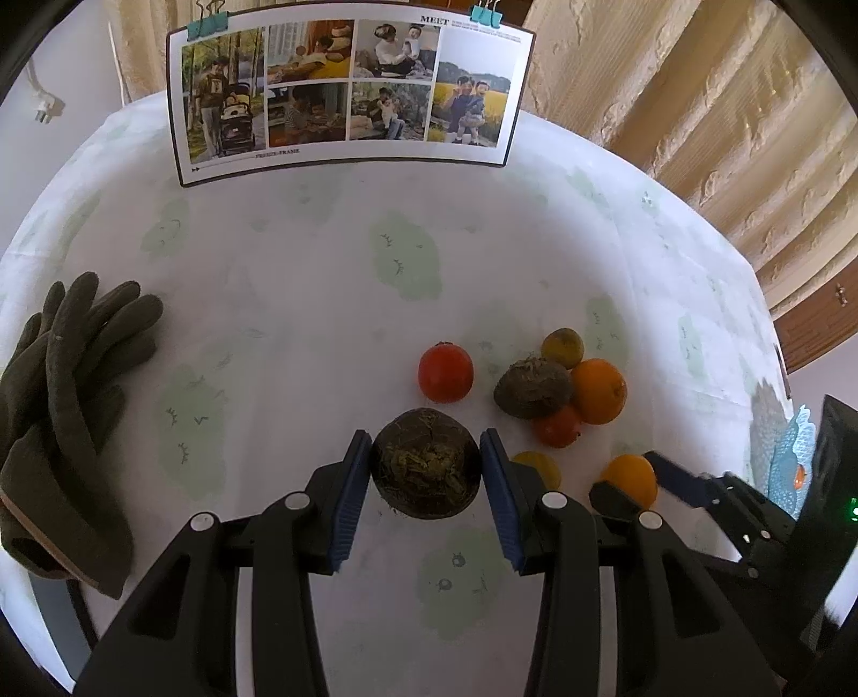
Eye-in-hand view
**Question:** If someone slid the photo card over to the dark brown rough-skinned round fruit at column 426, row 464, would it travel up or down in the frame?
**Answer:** down

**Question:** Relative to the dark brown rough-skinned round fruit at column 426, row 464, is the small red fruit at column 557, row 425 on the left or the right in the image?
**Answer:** right

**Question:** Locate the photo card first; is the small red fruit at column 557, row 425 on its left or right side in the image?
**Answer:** right

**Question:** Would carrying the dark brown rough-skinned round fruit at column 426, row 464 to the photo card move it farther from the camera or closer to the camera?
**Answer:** farther

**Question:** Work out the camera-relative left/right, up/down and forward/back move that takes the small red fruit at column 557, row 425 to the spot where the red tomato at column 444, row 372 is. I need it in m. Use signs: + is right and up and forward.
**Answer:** -0.061, 0.029, -0.004

